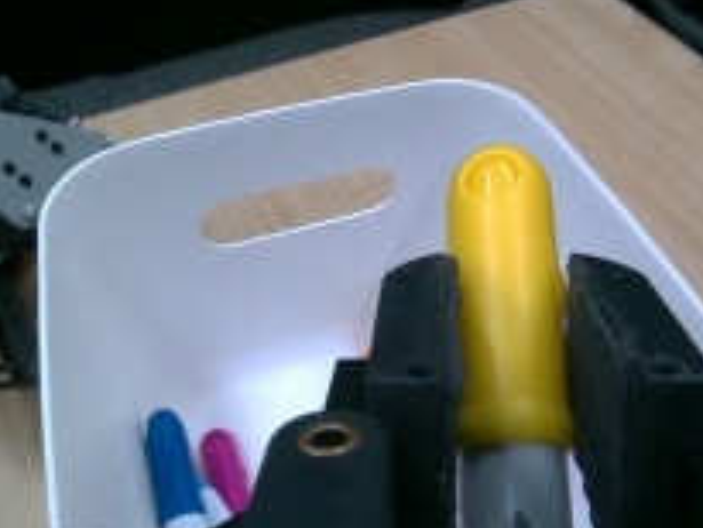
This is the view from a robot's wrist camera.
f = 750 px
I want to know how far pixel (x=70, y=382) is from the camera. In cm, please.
Looks like 22.7 cm.
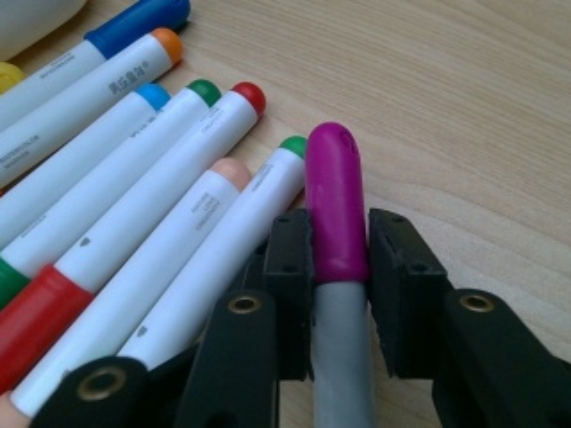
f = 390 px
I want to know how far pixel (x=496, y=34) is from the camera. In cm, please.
Looks like 16.3 cm.
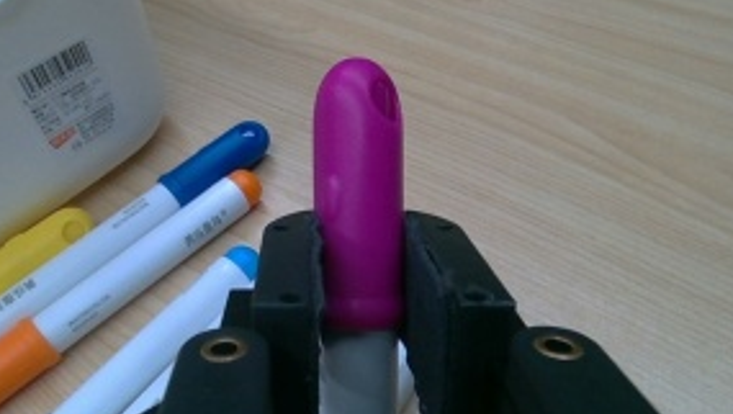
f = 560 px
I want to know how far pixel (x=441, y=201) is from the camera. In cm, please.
Looks like 21.1 cm.
